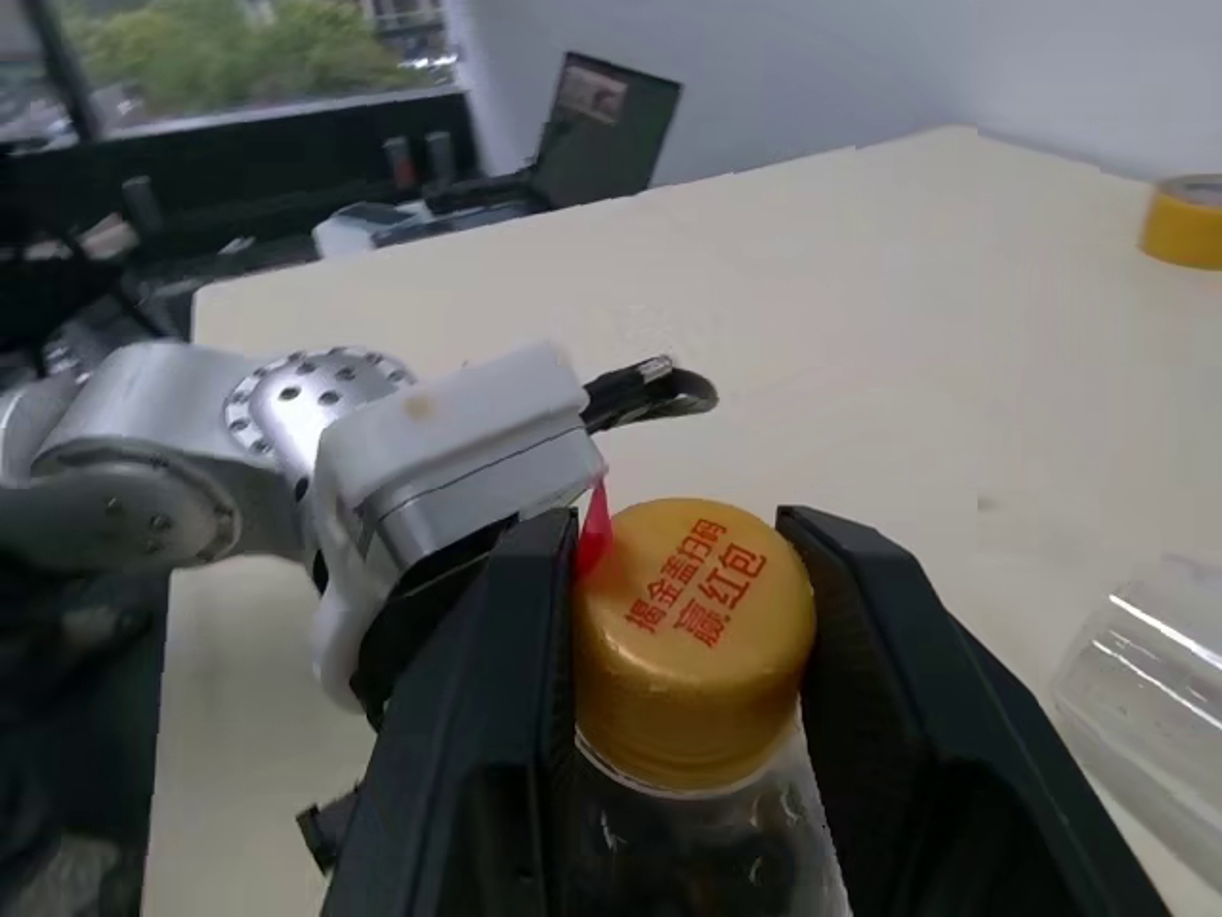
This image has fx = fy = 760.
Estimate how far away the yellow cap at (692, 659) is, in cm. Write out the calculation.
Real span ≈ 3.3 cm
Endpoints: (688, 790), (699, 501)
Span in the image = sqrt((699 - 688)^2 + (790 - 501)^2) = 289 px
Depth = focal length * real span / span in the image = 760 * 3.3 / 289 = 8.7 cm
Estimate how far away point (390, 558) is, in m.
0.130
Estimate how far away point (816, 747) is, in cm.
8.2
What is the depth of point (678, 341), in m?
0.485
